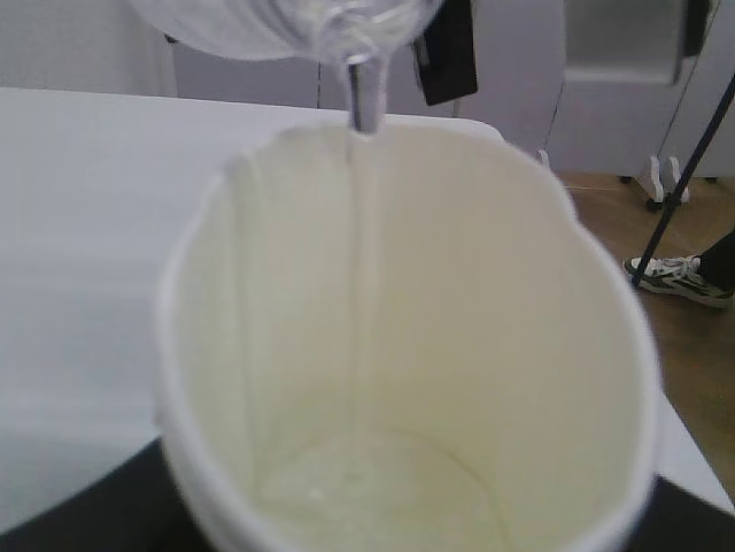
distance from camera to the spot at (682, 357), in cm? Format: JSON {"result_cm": 133.0}
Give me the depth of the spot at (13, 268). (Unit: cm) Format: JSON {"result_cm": 27.2}
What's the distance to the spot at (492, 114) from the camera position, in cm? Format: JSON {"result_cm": 182.2}
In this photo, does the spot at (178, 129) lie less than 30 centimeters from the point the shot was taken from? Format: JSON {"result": false}
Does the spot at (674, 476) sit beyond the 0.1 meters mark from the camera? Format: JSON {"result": true}
